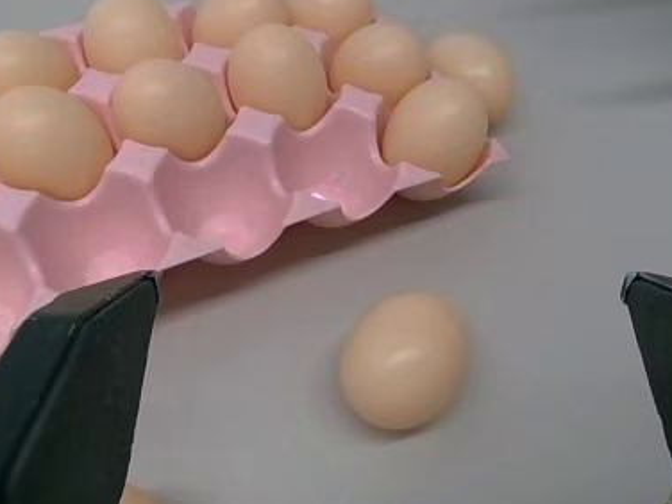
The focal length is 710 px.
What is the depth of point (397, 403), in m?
0.212
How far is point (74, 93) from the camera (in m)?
0.259
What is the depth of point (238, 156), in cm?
25.5
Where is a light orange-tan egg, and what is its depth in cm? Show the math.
Pixel: (49, 149)
Opposite edges: (34, 190), (61, 92)
Size in the image = sqrt((61 - 34)**2 + (190 - 92)**2) = 102 px
Real size ~ 3.6 cm
Distance from the camera = focal length * real size / size in the image = 710 * 3.6 / 102 = 25.1 cm
